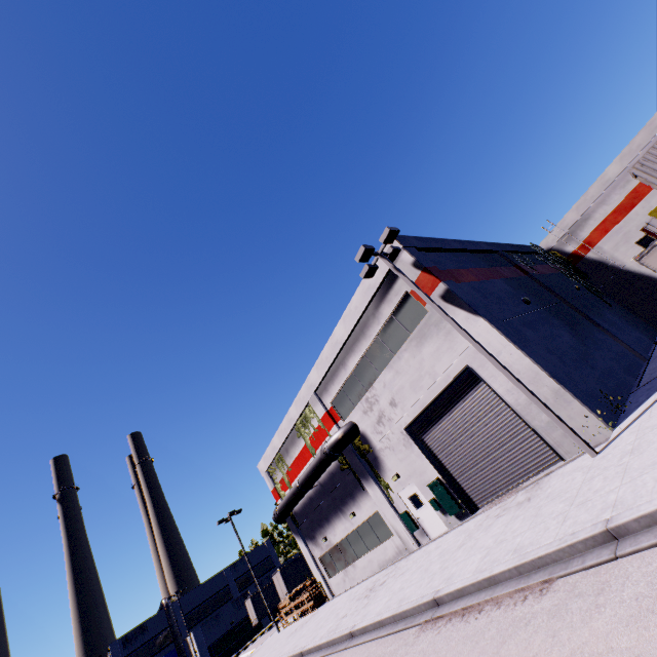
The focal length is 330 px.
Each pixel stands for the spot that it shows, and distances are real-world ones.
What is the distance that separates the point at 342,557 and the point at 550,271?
25653 mm

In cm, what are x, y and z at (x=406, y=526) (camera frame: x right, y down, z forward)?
(404, 1031, 1714)

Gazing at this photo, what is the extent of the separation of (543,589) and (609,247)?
2999 cm

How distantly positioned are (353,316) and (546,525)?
11.9 m

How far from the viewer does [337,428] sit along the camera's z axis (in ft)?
65.7

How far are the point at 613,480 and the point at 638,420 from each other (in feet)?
12.3

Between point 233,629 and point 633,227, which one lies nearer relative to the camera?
point 633,227

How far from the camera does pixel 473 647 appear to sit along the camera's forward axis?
19.0 ft

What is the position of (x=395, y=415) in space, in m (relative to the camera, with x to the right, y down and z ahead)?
(3.43, 4.43, 16.77)

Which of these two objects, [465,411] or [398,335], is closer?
[465,411]

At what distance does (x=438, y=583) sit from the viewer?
360 inches

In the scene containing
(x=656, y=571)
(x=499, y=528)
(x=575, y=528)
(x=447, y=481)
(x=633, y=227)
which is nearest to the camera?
(x=656, y=571)

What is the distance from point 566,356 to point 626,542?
10.2 meters

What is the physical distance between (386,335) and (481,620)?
37.9ft

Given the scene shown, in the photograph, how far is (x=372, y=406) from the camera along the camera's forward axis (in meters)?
17.9

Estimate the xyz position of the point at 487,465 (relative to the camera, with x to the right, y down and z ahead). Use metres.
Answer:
(6.70, 5.79, 13.88)

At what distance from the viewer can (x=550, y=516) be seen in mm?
7672

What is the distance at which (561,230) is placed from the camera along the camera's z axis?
28406mm

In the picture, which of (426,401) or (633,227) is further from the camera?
(633,227)

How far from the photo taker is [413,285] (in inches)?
503

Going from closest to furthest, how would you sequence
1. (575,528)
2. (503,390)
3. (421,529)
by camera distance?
(575,528)
(503,390)
(421,529)

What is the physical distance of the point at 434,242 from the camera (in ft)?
56.5

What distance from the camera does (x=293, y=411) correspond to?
2327 cm
